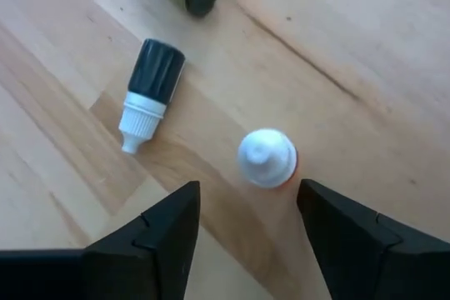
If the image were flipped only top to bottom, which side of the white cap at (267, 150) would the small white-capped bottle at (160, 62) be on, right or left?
Left.
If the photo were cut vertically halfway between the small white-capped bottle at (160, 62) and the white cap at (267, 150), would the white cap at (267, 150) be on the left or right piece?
Right.
